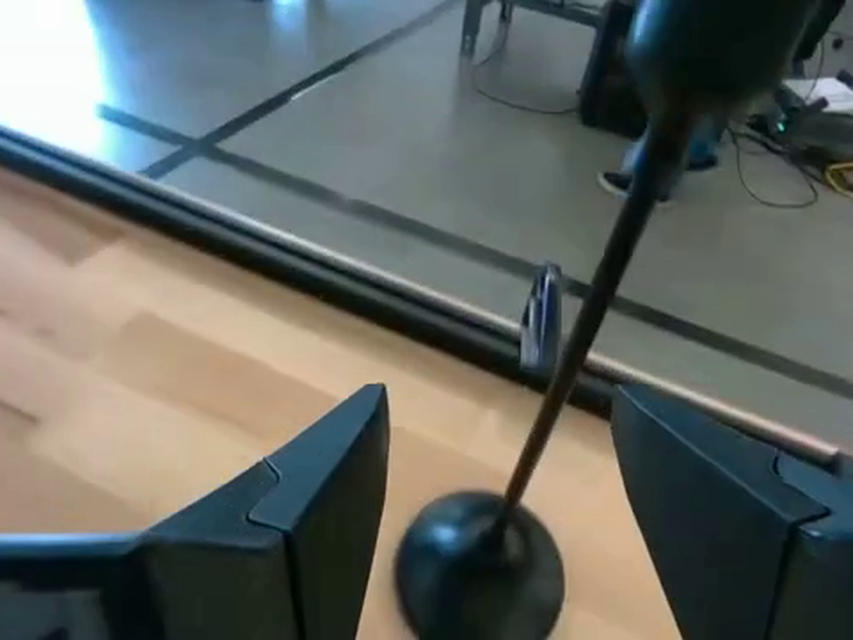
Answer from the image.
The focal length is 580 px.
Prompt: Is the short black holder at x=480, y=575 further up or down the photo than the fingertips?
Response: Down.

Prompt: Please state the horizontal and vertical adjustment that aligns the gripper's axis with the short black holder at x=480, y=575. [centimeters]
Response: Left by 0.2 cm; down by 11.4 cm.

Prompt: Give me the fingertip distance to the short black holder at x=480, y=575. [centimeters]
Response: 13.7 cm.

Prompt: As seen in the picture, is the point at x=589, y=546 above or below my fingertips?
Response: Below.

